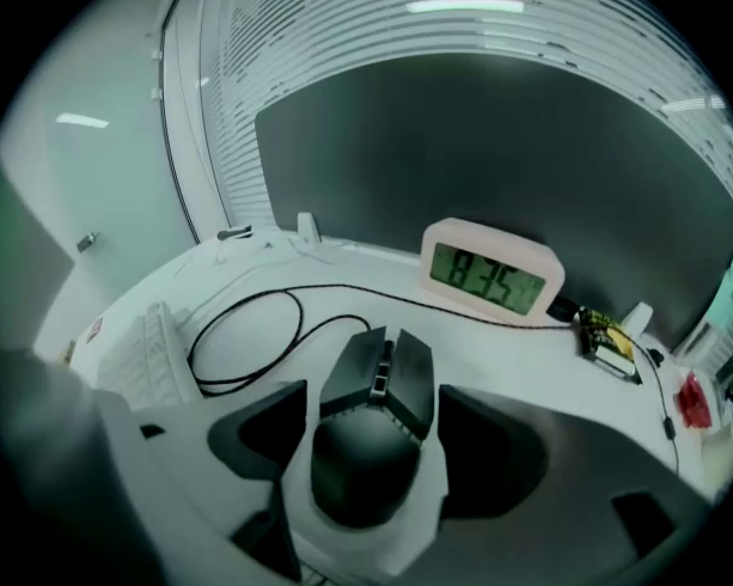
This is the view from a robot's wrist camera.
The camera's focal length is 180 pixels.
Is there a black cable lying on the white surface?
Yes, a black cable lies in a loop on the white surface.
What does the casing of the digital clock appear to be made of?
The casing of the digital clock appears to be made of plastic.
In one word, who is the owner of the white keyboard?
Unknown
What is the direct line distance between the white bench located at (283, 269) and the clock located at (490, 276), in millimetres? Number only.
261
